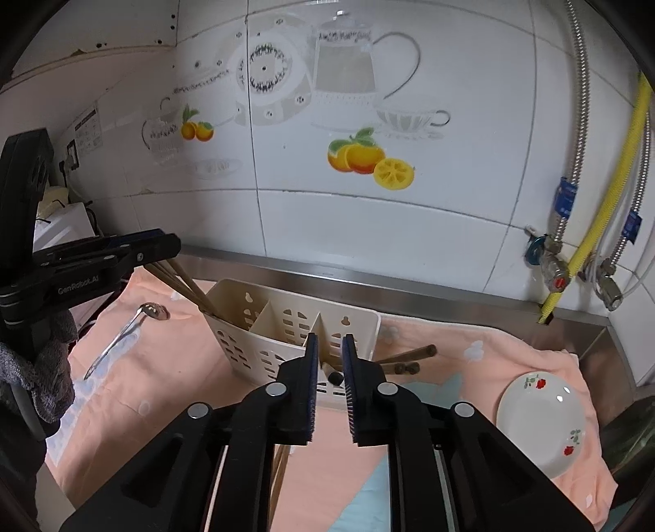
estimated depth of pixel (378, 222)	30.3 cm
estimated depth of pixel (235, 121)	26.3 cm
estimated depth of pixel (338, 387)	26.4 cm
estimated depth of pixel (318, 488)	22.1 cm
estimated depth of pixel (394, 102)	20.9 cm
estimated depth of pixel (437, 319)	33.5 cm
